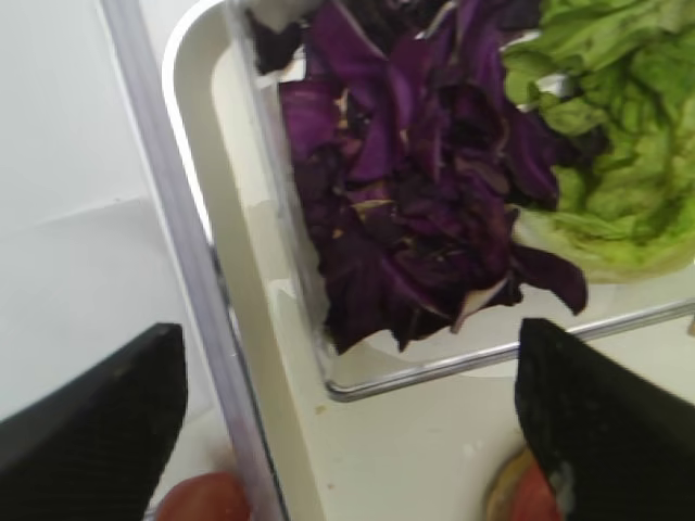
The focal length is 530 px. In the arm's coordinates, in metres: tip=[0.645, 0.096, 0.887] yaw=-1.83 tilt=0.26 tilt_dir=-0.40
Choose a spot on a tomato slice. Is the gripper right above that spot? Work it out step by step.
Tomato slice: pixel (209, 496)
Going straight down, the gripper lands at: (341, 287)
Offset right in the image ≈ -0.050 m
Offset up in the image ≈ -0.076 m
Image right, in the arm's axes = (cos(yaw), sin(yaw)) = (cos(-1.83), sin(-1.83)) = (-0.256, -0.967)
Image up, in the arm's axes = (-sin(yaw), cos(yaw)) = (0.967, -0.256)
Move = offset right · image right + offset up · image up = -0.050 · (-0.256, -0.967) + (-0.076) · (0.967, -0.256) = (-0.061, 0.068) m
Target = tip + move = (0.645, 0.096) + (-0.061, 0.068) = (0.584, 0.164) m
Length of the move = √((-0.061)² + 0.068²) = 0.091 m
Lined up (within 0.02 m)? 0.091 ≥ 0.02, so no
